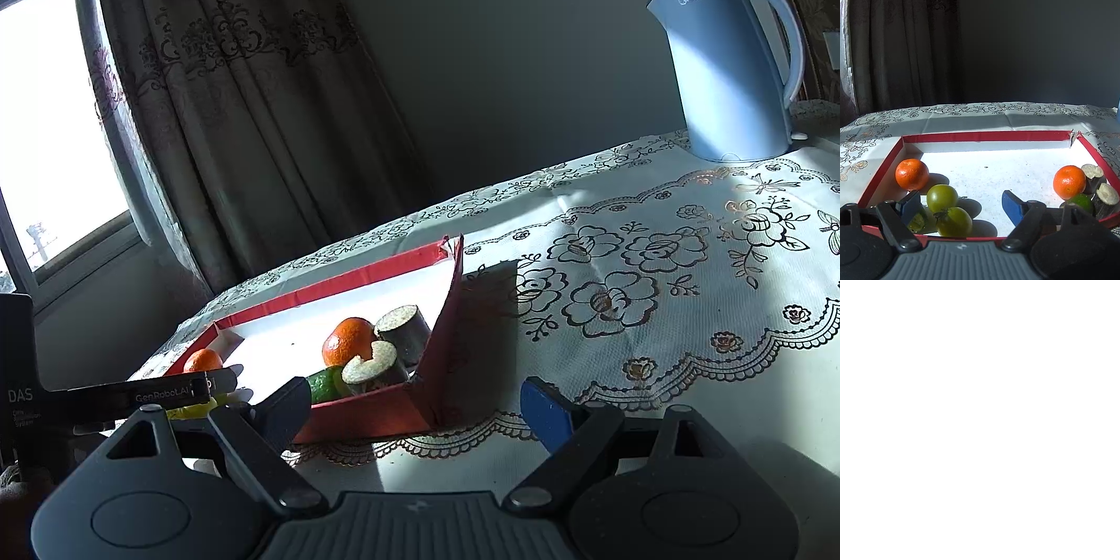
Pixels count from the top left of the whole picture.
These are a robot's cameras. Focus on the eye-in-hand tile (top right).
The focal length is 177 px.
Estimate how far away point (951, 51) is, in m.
1.08
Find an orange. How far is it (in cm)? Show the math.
Position in the image: (911, 174)
Opposite edges: (894, 176), (929, 172)
Span in pixels = √((929 − 894)² + (176 − 172)²) = 35 px
Real span ≈ 4.5 cm
Distance from the camera = focal length × real span / span in pixels = 177 × 4.5 / 35 = 22.8 cm
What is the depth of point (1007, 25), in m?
0.97
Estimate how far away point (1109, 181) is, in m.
0.18
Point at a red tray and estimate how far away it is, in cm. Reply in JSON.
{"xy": [985, 136], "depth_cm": 29.2}
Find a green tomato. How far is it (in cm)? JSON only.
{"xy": [954, 221], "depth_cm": 13.8}
